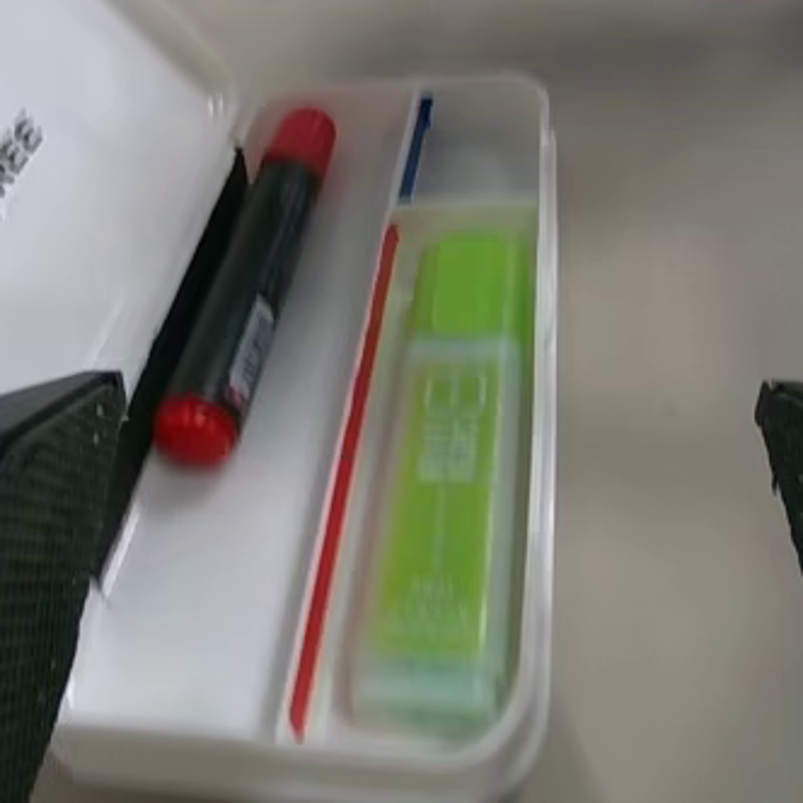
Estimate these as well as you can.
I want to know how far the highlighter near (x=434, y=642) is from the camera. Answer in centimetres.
15.3 centimetres

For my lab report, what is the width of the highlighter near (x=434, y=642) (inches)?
0.9 inches

